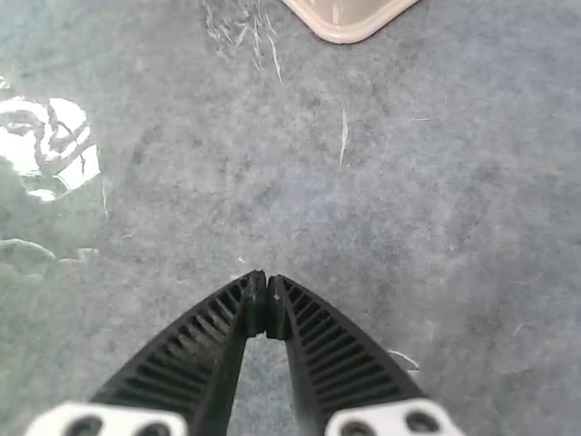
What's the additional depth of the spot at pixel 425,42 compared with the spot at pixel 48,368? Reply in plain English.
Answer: The spot at pixel 425,42 sits deeper in the scene than the spot at pixel 48,368, by 0.026 meters.
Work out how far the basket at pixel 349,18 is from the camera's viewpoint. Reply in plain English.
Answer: Seen from the camera, the basket at pixel 349,18 lies at a depth of 0.187 meters.
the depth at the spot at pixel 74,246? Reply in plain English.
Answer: Seen from the camera, the spot at pixel 74,246 lies at a depth of 0.174 meters.
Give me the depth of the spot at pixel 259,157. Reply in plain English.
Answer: The photo places the spot at pixel 259,157 at a depth of 0.176 meters.
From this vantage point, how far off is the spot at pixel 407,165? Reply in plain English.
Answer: The range from the camera to the spot at pixel 407,165 is 0.167 meters.
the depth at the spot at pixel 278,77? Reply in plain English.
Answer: Seen from the camera, the spot at pixel 278,77 lies at a depth of 0.189 meters.
